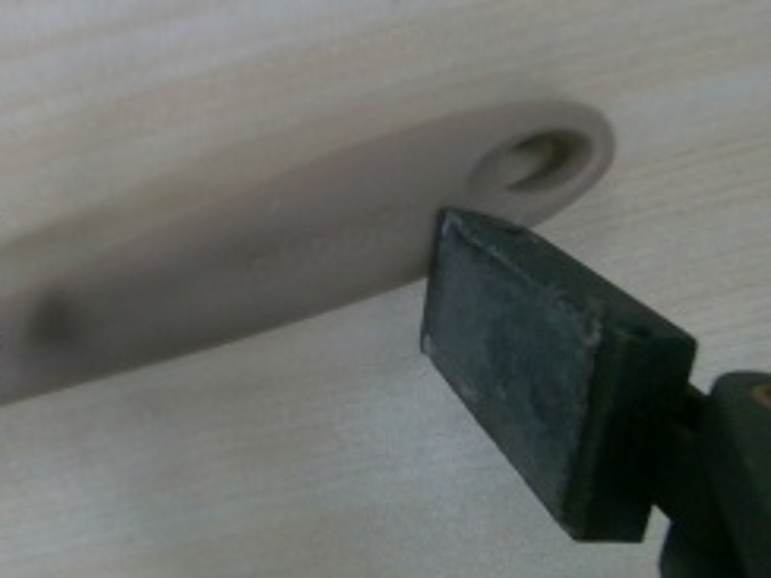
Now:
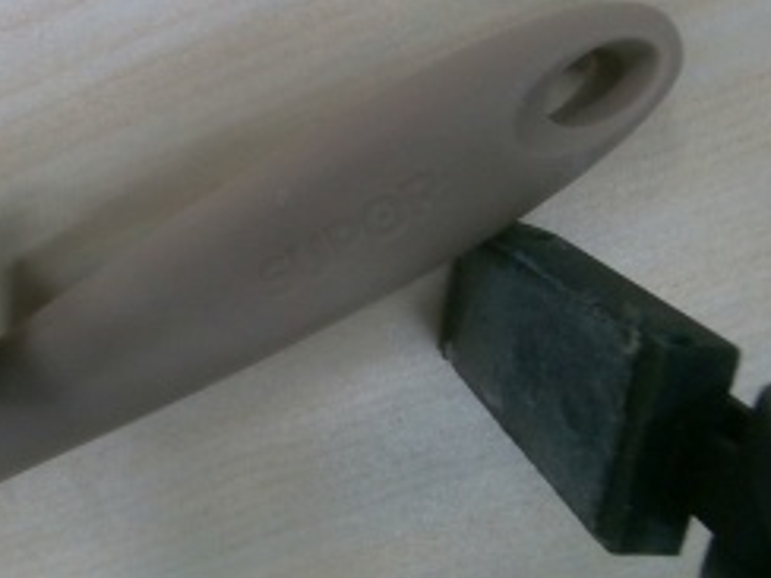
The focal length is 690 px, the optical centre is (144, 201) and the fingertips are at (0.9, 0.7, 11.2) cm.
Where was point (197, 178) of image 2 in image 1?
[203, 183]
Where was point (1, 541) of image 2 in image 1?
out of view
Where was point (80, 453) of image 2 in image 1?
[75, 405]
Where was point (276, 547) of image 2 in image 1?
[233, 512]
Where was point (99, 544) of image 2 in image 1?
[82, 489]
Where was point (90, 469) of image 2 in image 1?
[81, 421]
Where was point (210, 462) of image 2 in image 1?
[185, 428]
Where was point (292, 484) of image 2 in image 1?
[253, 456]
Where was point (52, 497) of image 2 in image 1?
[46, 441]
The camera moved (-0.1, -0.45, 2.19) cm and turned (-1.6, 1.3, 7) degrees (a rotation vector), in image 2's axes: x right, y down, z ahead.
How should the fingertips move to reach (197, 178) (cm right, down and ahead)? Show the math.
Match in image 1: (203, 183)
Lens distortion: small
Corrected for the turn = (203, 183) rotated by (1.6, -1.3, -7) degrees = (184, 158)
Parallax in y = 158 − 178 = -20 px
Pixels from centre = 158 − 201 = -43 px
Depth = (focal length × move down − pixels from centre × move ahead) ÷ parallax = (690 × (-0.45) − (-43) × 2.19) ÷ (-20) = (-310.5 − (-94.17)) ÷ (-20) = -216.33 ÷ (-20) = 10.8 cm
Right of the camera = (x − centre x) × depth ÷ focal length = (197 − 144) × 10.8 ÷ 690 = 0.8 cm
Down from the camera = (y − centre y) × depth ÷ focal length = (178 − 201) × 10.8 ÷ 690 = -0.4 cm
From the fingertips = (right, down, depth) − fingertips = (0.8, -0.4, 10.8) − (0.9, 0.7, 11.2) = (-0.1, -1.1, -0.4) cm
Between the fingers? maybe
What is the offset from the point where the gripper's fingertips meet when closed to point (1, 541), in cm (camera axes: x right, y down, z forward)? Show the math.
Match in image 1: out of view, so can't triangulate
Depth by eye ≈ 12.9 cm
Right of the camera = (x − centre x) × depth ÷ focal length = (1 − 144) × 12.9 ÷ 690 = -2.7 cm
Down from the camera = (y − centre y) × depth ÷ focal length = (541 − 201) × 12.9 ÷ 690 = 6.4 cm
From the fingertips = (right, down, depth) − fingertips = (-2.7, 6.4, 12.9) − (0.9, 0.7, 11.2) = (-3.6, 5.7, 1.7) cm
Between the fingers? no
